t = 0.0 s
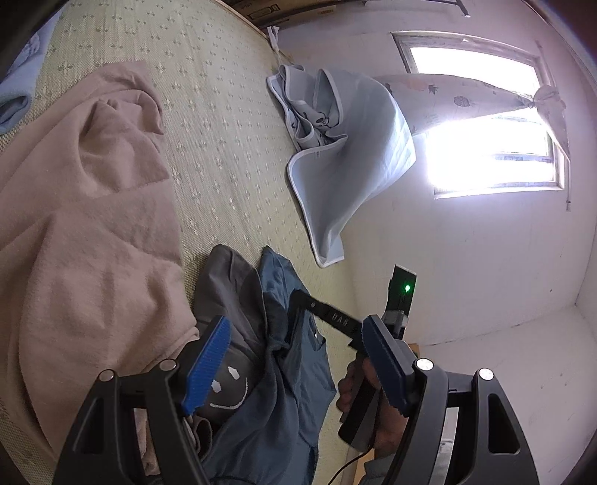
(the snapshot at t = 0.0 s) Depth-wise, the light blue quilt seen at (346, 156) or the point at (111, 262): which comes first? the point at (111, 262)
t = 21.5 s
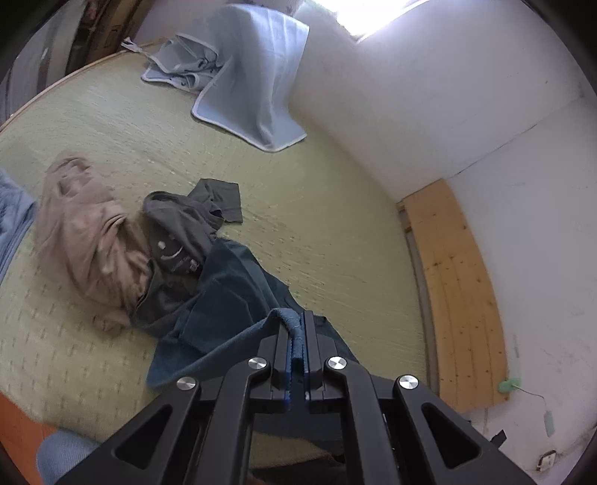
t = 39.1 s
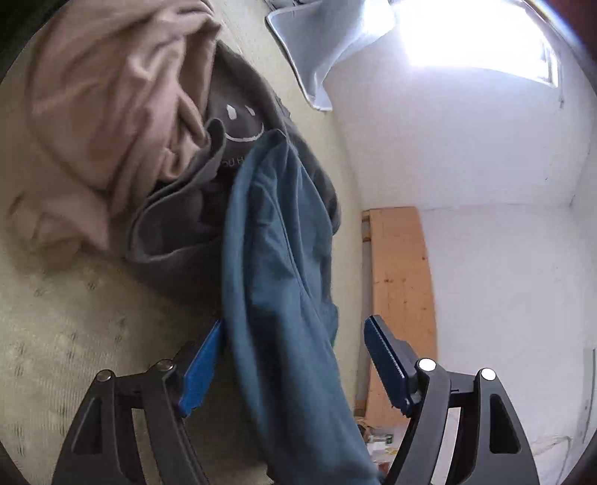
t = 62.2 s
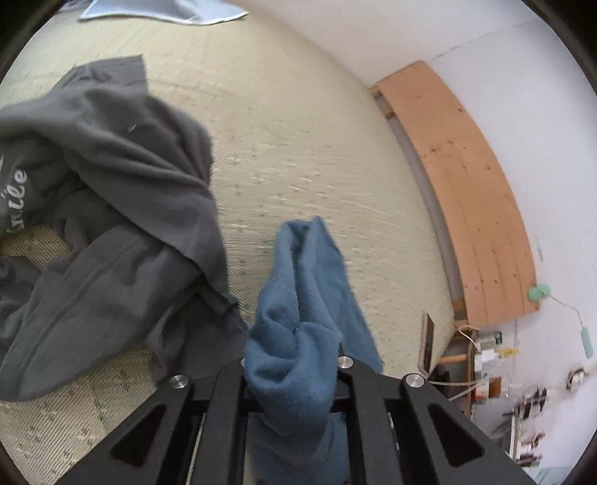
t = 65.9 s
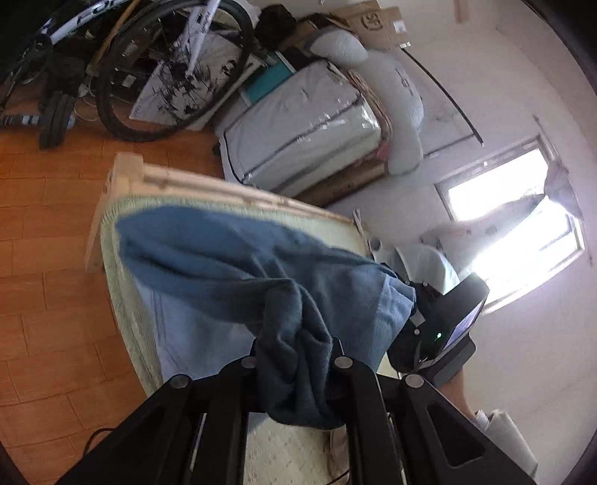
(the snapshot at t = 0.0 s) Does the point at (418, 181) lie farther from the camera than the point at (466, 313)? no
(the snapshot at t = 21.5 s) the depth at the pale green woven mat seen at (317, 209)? 0.825 metres
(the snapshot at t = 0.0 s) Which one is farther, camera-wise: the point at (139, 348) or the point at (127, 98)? the point at (127, 98)
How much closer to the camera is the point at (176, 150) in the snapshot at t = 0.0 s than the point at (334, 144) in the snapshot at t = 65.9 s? 0.582 metres
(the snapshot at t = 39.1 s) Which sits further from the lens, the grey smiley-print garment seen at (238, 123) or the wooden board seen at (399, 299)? the wooden board
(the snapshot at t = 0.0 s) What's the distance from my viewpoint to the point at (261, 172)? 0.429 metres
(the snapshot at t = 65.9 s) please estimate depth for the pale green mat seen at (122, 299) 0.188 metres
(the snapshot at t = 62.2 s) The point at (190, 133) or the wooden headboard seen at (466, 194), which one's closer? the point at (190, 133)
